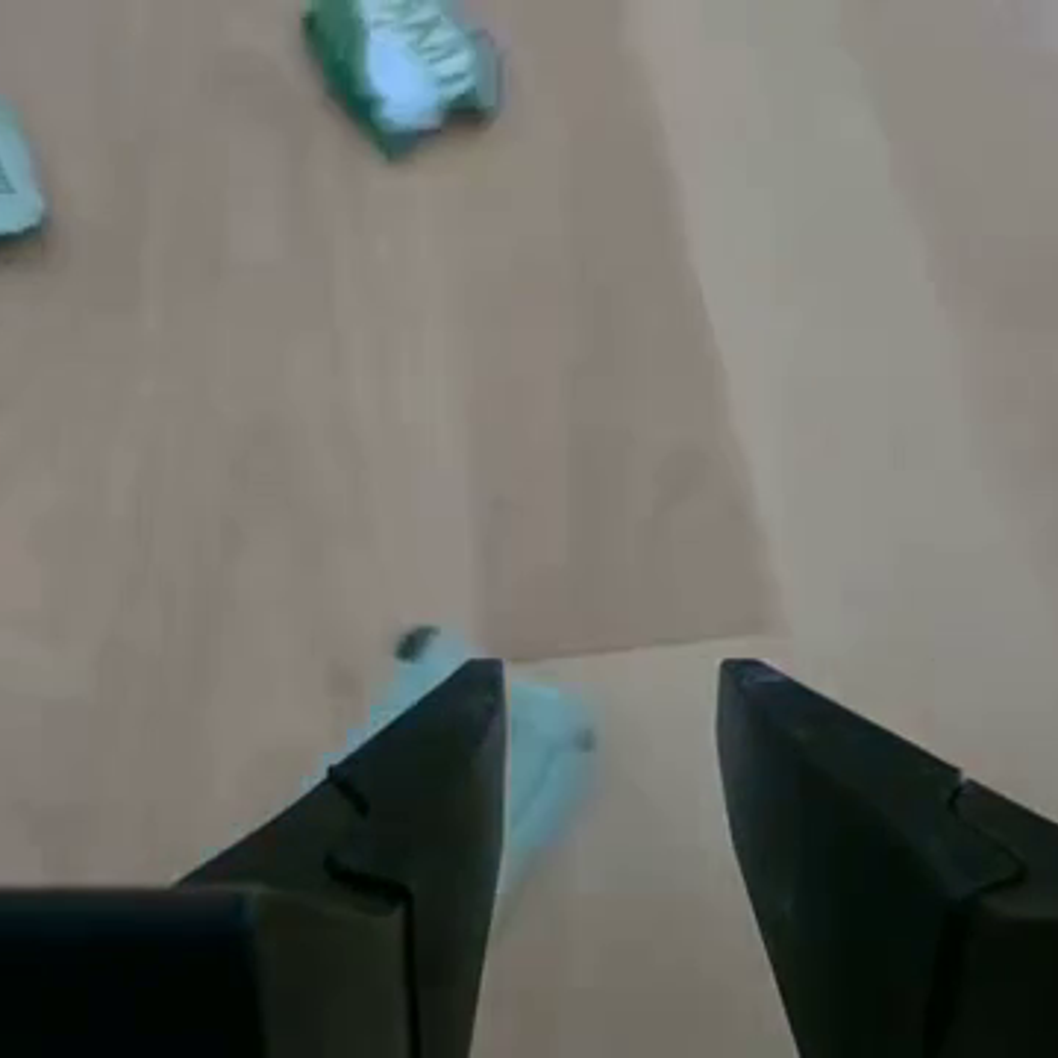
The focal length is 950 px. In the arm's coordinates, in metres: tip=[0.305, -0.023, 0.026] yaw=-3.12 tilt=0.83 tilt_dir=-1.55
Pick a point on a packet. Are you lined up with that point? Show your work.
Packet: at (536, 730)
Going straight down, the gripper lands at: (588, 763)
Gap right in the picture ~ -0.008 m
Gap up in the picture ~ 0.005 m
Picture right, in the arm's axes = (cos(yaw), sin(yaw)) = (cos(-3.12), sin(-3.12)) = (-1.000, -0.022)
Picture up, in the arm's axes = (-sin(yaw), cos(yaw)) = (0.022, -1.000)
Move = gap right * picture right + gap up * picture up = -0.008 * (-1.000, -0.022) + 0.005 * (0.022, -1.000) = (0.008, -0.005) m
New position = tip + move = (0.305, -0.023) + (0.008, -0.005) = (0.313, -0.028) m
Distance to move = sqrt(0.008**2 + (-0.005)**2) = 0.009 m
Lined up (within 0.02 m)? 0.009 < 0.02, so yes
